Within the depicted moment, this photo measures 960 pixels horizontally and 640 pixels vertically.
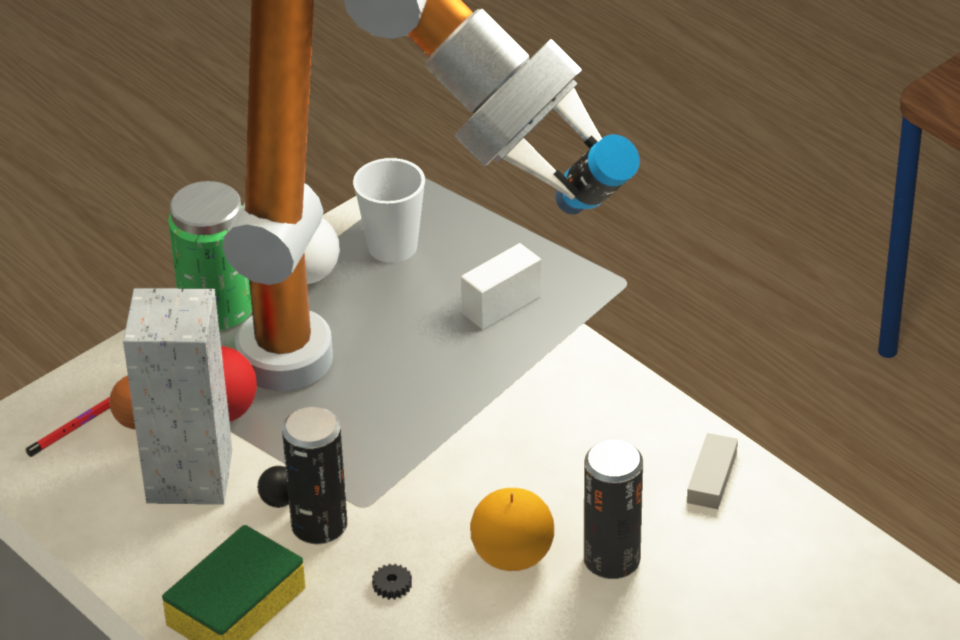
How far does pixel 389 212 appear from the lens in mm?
2787

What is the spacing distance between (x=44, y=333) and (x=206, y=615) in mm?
1660

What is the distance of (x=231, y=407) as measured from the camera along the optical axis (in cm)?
262.9

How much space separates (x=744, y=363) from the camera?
3.943 m

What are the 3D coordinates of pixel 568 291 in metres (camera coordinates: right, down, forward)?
(0.091, -0.029, 2.805)

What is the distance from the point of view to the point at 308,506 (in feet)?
8.225

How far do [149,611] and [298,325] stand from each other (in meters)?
0.344

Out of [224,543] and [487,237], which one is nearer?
[224,543]

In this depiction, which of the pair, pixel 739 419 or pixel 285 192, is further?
pixel 739 419

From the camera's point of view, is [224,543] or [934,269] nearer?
[224,543]

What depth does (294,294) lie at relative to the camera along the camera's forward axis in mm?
2647

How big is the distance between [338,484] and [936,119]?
4.578ft

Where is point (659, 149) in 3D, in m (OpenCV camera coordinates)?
(0.284, -0.270, 4.318)

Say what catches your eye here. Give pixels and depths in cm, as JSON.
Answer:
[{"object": "block", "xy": [501, 286], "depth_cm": 274.5}, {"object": "box", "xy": [178, 395], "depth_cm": 249.2}]

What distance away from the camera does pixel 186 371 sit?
247.2 cm

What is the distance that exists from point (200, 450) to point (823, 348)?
161.7cm

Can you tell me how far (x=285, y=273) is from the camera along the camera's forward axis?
259.6cm

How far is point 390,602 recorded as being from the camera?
2489 millimetres
